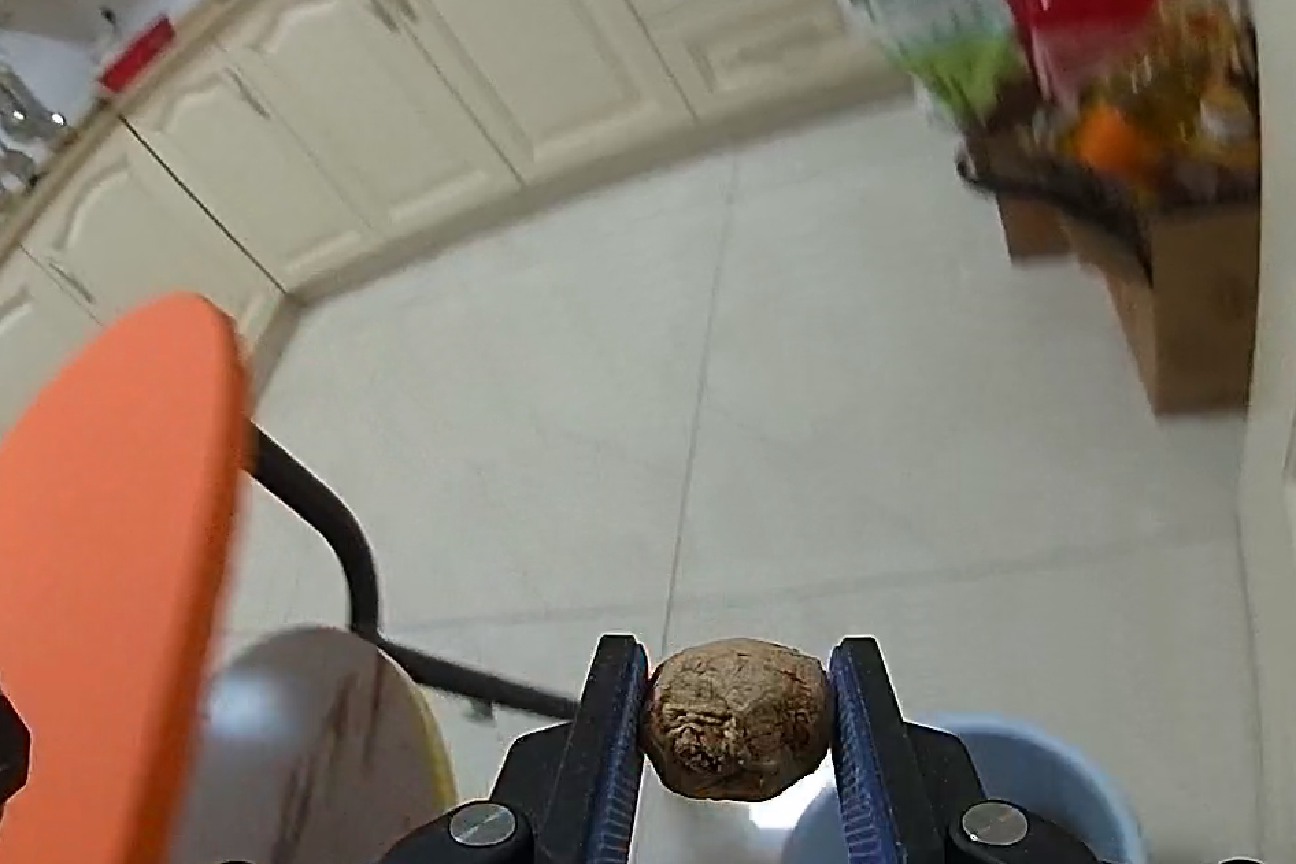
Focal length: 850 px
I'm about to grab the small brown ball at column 734, row 723. How wide is it, in centimeters? Just the number.

2.5

